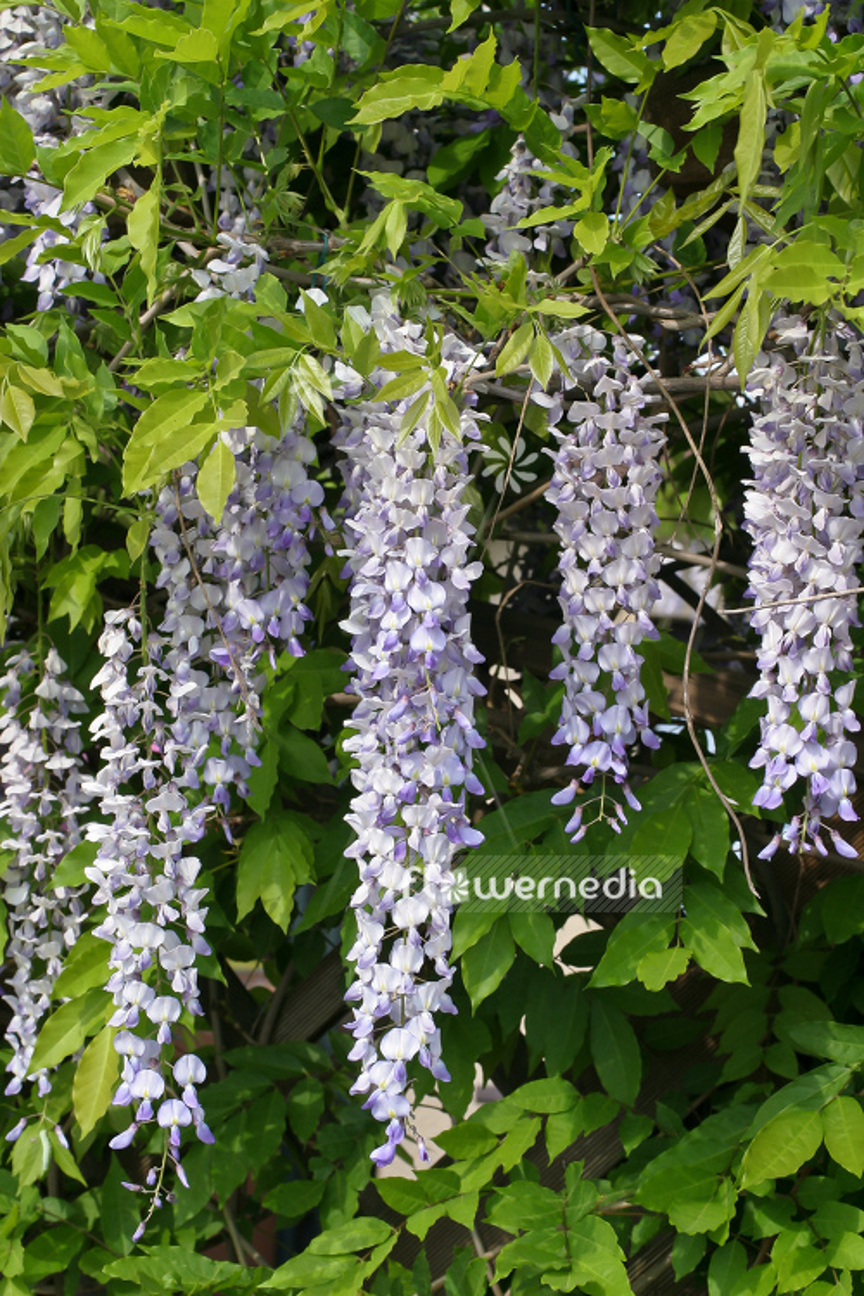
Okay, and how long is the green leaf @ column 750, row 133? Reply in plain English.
It measures roughly 6.3 cm.
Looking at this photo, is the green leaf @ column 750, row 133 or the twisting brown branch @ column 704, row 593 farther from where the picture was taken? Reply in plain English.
That would be the twisting brown branch.
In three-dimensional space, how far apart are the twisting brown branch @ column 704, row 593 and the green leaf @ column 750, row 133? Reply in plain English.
That's roughly 27.3 cm.
